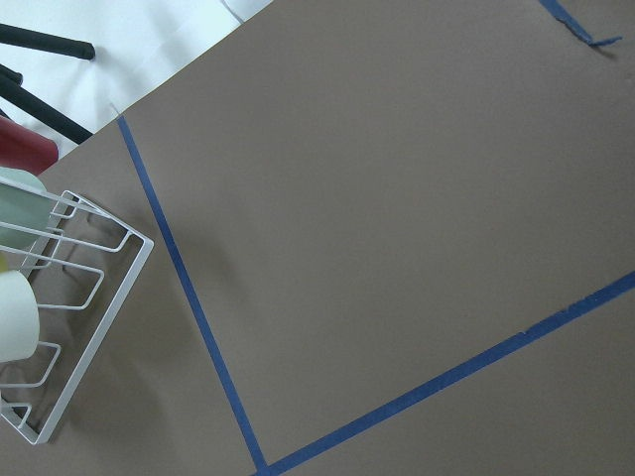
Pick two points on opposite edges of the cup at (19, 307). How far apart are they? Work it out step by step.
Actual size ≈ 7.0 cm
Endpoints: (19, 273), (19, 359)
Size in the image = 359 - 273 = 86 px
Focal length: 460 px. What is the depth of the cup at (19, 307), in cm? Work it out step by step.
Distance from the camera = focal length * actual size / size in the image = 460 * 7.0 / 86 = 37.4 cm
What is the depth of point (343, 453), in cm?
36.1
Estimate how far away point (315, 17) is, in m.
0.454
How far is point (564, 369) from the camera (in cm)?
32.5
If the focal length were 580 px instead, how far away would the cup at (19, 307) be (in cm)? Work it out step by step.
Distance from the camera = focal length * actual size / size in the image = 580 * 7.0 / 86 = 47.2 cm
